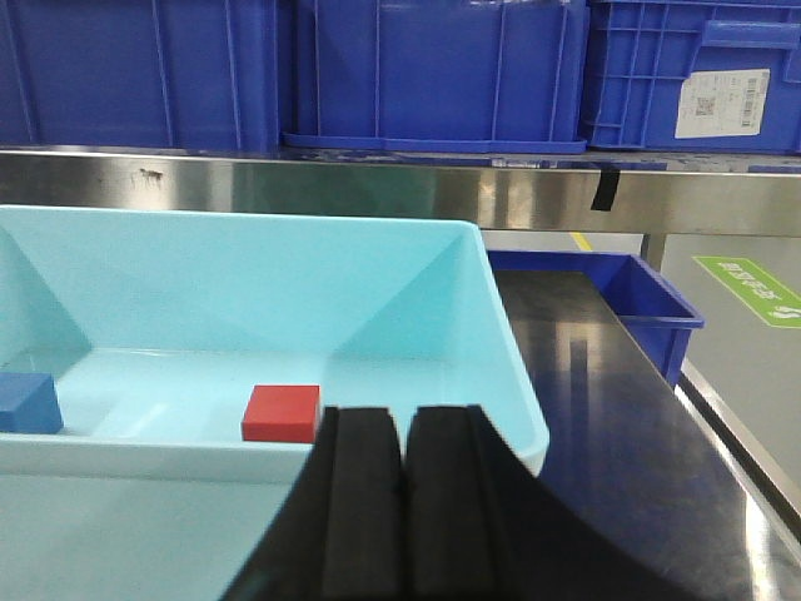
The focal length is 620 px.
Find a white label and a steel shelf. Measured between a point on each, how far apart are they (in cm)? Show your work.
White label: pixel (722, 103), depth ~ 67.6 cm
Steel shelf: pixel (376, 188), depth ~ 55.3 cm
Gap in the image plane ~ 38.6 cm
Depth gap = 67.6 - 55.3 = 12.3 cm
Straight-line distance = sqrt(gap in the image plane**2 + depth gap**2) = sqrt(38.6**2 + 12.3**2) = 40.5 cm
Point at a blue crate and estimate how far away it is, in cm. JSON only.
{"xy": [638, 75], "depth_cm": 68.7}
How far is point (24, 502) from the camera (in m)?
0.20
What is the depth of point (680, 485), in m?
0.33
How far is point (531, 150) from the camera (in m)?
0.71
